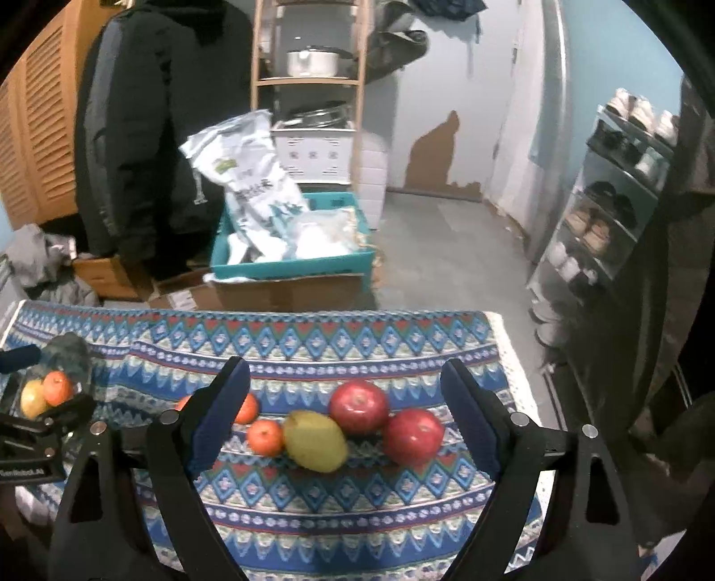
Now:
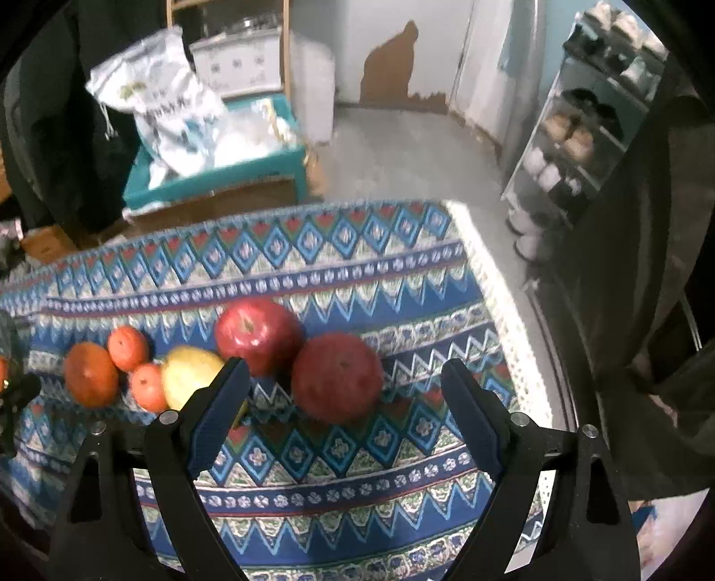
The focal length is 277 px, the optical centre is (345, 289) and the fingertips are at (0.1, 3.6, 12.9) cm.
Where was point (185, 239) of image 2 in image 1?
[290, 324]
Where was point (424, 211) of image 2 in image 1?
[471, 321]
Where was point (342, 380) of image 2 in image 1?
[423, 438]
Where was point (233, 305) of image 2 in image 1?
[339, 382]
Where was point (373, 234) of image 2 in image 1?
[435, 337]
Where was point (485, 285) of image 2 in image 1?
[510, 376]
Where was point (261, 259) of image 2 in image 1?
[354, 350]
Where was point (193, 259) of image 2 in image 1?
[297, 342]
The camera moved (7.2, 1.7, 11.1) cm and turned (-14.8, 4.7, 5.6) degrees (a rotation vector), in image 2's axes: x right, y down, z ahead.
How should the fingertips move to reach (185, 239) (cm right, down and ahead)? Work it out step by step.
Match in image 1: (290, 324)
Lens distortion: too large to triangulate
Depth by eye ≈ 27.6 cm
Right of the camera ≈ -18.5 cm
Down from the camera ≈ -5.7 cm
Offset = (right, down, depth) - fingertips = (-18.5, -5.7, 27.6) - (0.1, 3.6, 12.9) = (-18.6, -9.3, 14.7) cm
Between the fingers? no
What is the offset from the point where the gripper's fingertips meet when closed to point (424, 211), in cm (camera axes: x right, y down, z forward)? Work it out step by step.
Match in image 1: (471, 321)
Lens distortion: too large to triangulate
Depth by eye ≈ 30.2 cm
Right of the camera ≈ 9.1 cm
Down from the camera ≈ -9.0 cm
Offset = (right, down, depth) - fingertips = (9.1, -9.0, 30.2) - (0.1, 3.6, 12.9) = (9.0, -12.6, 17.3) cm
Between the fingers? no
